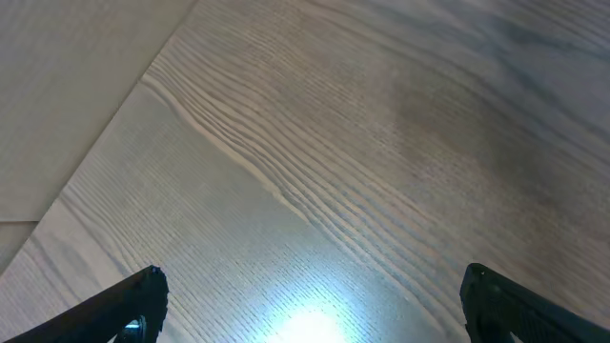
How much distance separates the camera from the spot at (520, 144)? 28.2 centimetres
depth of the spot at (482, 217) 28.1 centimetres
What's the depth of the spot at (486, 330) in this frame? 8.3 centimetres
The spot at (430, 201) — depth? 29.5 centimetres
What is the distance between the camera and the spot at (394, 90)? 32.1 centimetres
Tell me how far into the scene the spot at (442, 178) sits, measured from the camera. 29.5 centimetres
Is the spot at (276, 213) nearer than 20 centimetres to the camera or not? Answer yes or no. no
